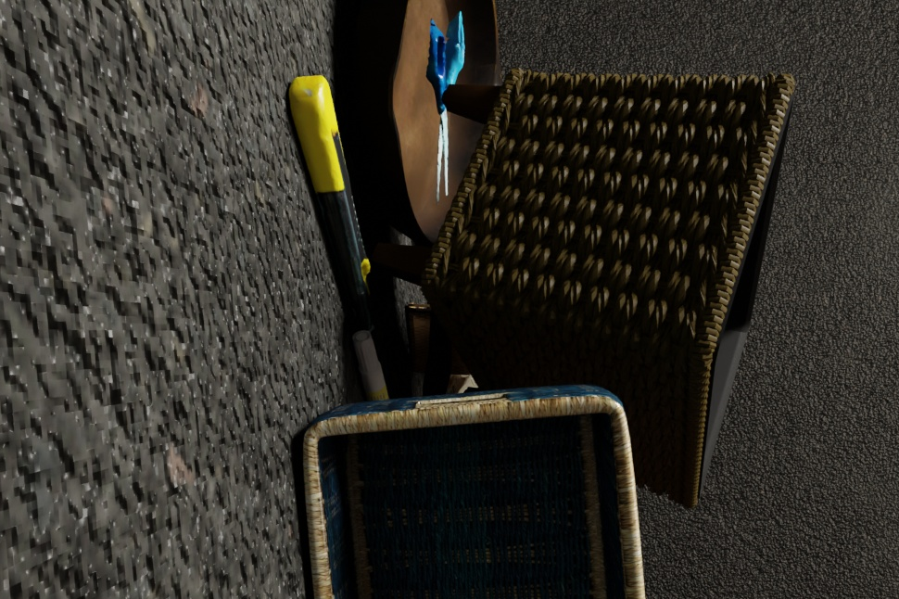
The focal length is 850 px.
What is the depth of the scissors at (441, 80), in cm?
56.3
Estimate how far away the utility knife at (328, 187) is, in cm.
47.1
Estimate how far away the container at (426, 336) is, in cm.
77.4
